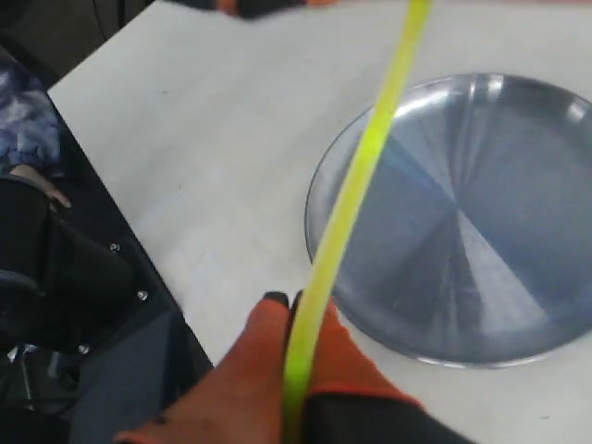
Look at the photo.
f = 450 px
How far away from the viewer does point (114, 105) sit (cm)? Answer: 65.9cm
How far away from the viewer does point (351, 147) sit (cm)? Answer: 44.5cm
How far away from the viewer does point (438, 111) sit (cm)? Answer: 43.7cm
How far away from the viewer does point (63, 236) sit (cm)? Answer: 38.3cm
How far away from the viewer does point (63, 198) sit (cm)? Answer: 96.7cm
